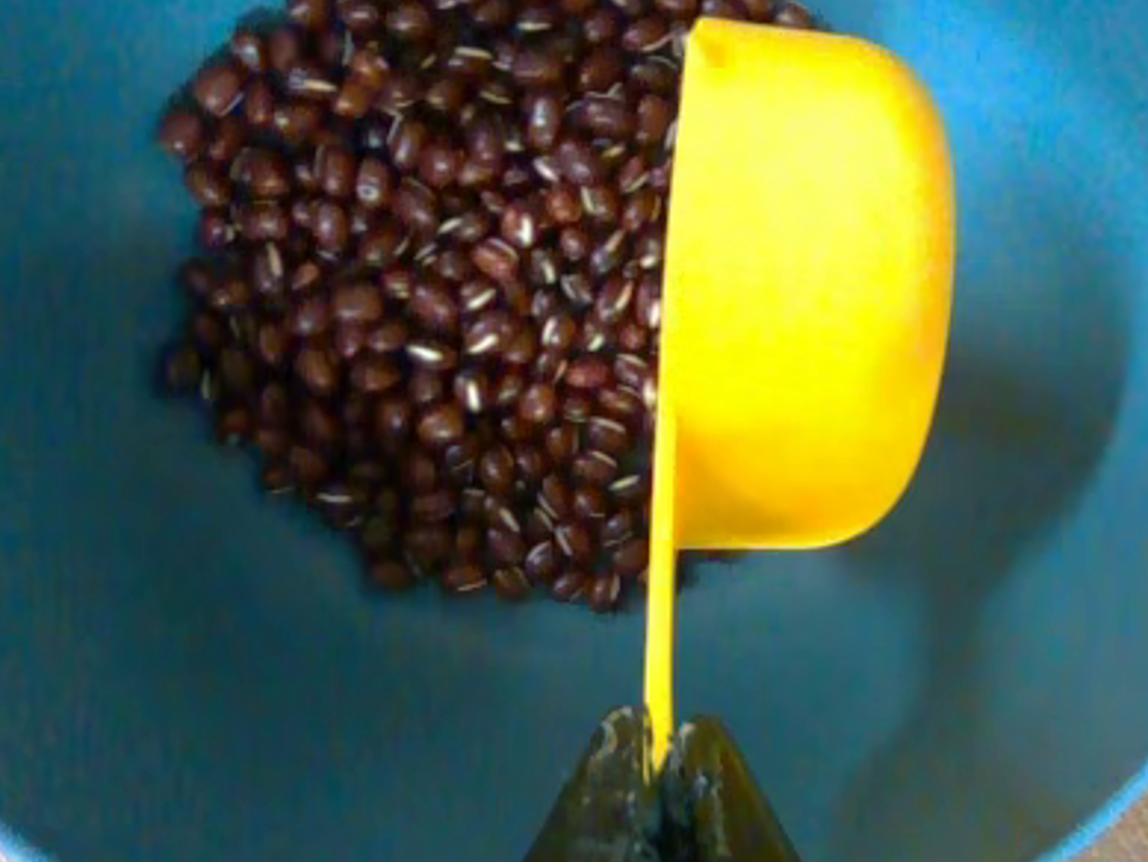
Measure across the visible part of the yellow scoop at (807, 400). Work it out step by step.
Physical span ≈ 3.1 cm
Edge pixels: (660, 392), (931, 408)
Span in pixels = √((931 - 660)² + (408 - 392)²) = 271 px
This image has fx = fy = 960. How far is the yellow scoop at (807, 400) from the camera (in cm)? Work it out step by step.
Depth = focal length · physical span / span in pixels = 960 · 3.1 / 271 = 11.0 cm
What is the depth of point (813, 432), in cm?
10.6
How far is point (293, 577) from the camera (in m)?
0.15
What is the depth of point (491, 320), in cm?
15.4
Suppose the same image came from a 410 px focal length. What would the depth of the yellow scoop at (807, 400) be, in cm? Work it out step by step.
Depth = focal length · physical span / span in pixels = 410 · 3.1 / 271 = 4.7 cm
